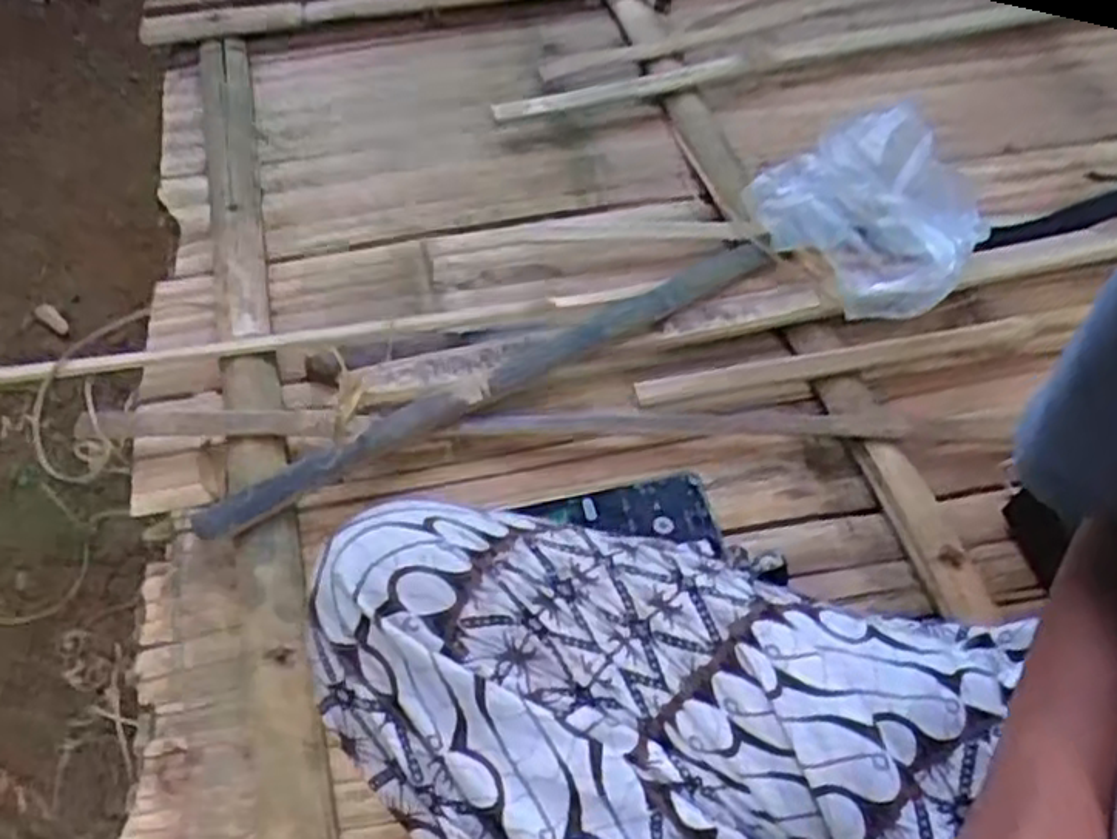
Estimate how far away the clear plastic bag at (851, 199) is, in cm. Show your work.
Edges: (818, 140), (936, 305)
Actual span: about 16.3 cm
Span in pixels = sqrt((936 - 818)^2 + (305 - 140)^2) = 203 px
Focal length: about 990 px
Depth = focal length * actual span / span in pixels = 990 * 16.3 / 203 = 79.5 cm
